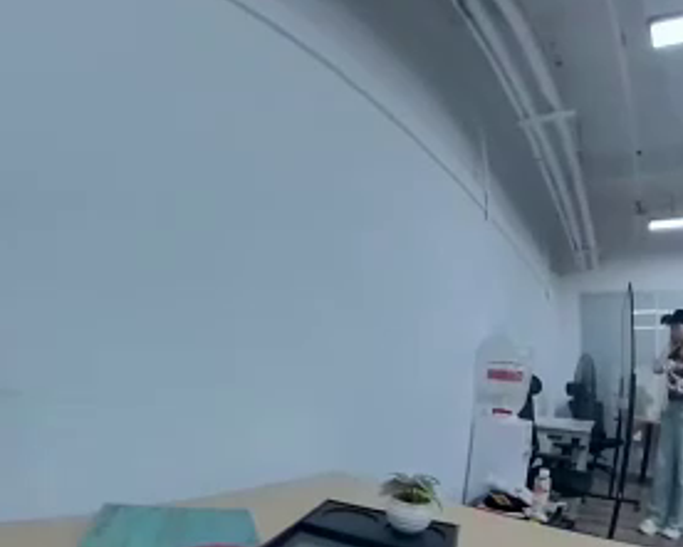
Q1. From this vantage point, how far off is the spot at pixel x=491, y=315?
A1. 100.1 in.

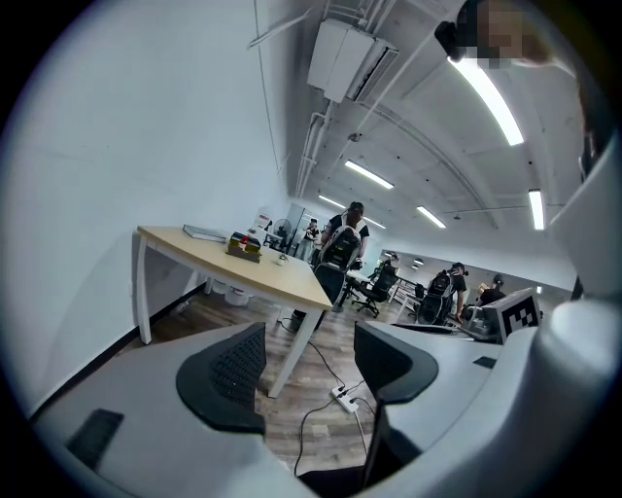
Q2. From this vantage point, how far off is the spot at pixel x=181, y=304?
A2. 40.3 in.

